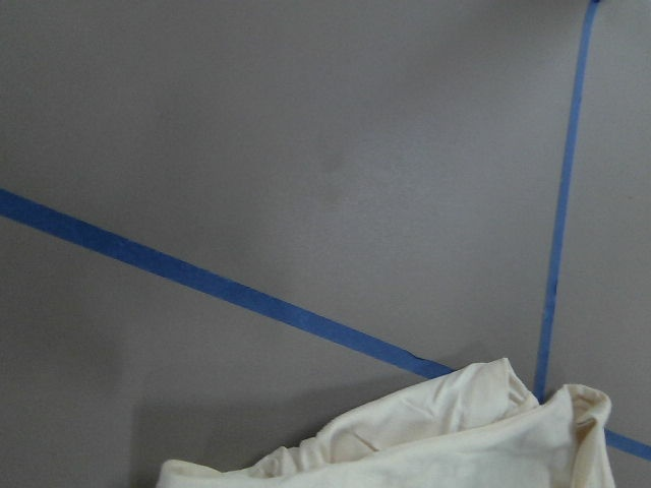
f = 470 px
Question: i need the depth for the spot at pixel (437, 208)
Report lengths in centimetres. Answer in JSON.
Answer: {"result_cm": 25.7}

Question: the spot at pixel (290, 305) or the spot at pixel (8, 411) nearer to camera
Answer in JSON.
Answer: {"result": "spot at pixel (8, 411)"}

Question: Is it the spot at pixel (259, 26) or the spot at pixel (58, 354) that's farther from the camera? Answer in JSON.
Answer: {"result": "spot at pixel (259, 26)"}

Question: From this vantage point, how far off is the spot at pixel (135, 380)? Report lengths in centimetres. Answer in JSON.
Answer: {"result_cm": 18.1}

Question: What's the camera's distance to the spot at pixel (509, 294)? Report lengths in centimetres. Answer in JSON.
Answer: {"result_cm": 27.0}

